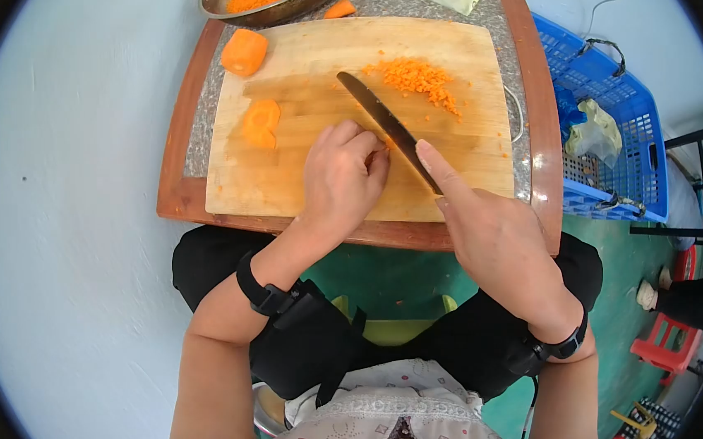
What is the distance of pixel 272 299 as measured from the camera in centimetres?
23.8

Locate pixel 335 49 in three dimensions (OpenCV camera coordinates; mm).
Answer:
(-21, -215, 269)

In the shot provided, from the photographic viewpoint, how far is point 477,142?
0.827 ft

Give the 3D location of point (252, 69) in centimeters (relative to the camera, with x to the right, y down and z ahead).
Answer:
(-12.4, -18.8, 26.3)

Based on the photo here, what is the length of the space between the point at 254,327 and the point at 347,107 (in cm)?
26.5

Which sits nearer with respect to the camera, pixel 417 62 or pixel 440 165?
pixel 440 165

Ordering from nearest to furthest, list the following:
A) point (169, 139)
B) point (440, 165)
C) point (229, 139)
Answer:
1. point (440, 165)
2. point (229, 139)
3. point (169, 139)

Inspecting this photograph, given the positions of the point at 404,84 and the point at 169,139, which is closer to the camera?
the point at 404,84

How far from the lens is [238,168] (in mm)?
283

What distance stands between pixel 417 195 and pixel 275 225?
0.169m

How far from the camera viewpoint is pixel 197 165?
1.010 feet

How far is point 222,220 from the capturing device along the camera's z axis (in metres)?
0.306

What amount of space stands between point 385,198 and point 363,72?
0.502ft

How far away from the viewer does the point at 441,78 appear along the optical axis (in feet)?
0.825

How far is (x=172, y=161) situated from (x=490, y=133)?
1.446 feet

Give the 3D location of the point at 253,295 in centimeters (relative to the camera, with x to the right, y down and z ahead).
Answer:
(-9.7, 7.5, 23.2)

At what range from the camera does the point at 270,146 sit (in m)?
0.278

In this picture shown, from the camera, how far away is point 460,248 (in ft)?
0.574

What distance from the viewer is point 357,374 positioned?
1.085 feet

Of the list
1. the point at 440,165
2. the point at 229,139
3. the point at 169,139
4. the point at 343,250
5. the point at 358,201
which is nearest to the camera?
the point at 440,165

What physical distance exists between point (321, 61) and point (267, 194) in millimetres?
178

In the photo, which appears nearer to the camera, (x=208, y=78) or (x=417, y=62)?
(x=417, y=62)

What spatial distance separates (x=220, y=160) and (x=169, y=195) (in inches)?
4.69
